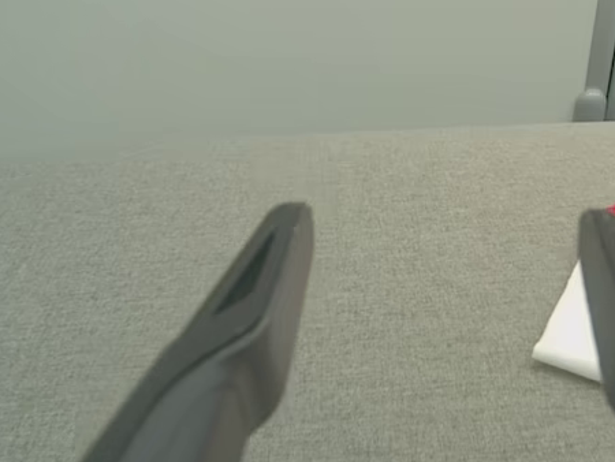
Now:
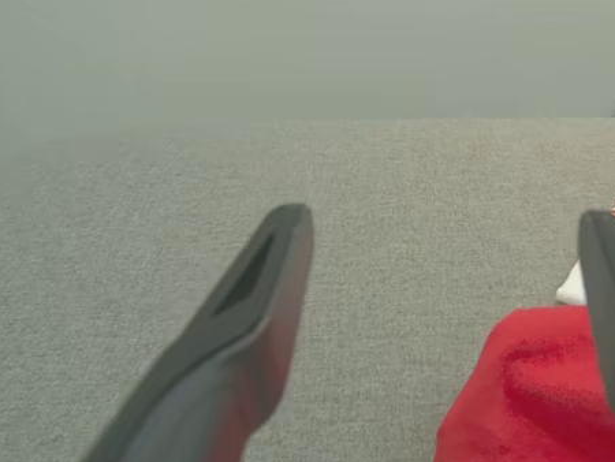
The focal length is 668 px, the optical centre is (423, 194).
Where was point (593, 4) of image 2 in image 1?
out of view
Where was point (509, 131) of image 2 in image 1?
[463, 145]
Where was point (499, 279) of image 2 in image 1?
[460, 333]
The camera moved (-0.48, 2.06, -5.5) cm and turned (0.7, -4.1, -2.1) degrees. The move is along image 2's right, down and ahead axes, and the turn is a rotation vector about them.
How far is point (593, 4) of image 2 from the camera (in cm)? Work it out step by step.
Same point in image 1: out of view, so can't triangulate
Depth ≈ 81.0 cm
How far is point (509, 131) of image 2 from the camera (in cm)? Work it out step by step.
Same point in image 1: (463, 145)
Lens distortion: small
With the camera's turn undone = (463, 145) rotated by (-0.7, 4.1, 2.1) degrees = (513, 155)
Shift in y = 155 − 131 = 24 px
Pixels from centre = 155 − 194 = -39 px
Depth = (focal length × move down − pixels from centre × move ahead) ÷ shift = (668 × 2.06 − (-39) × (-5.5)) ÷ 24 = (1376.08 − 214.5) ÷ 24 = 1161.58 ÷ 24 = 48.4 cm
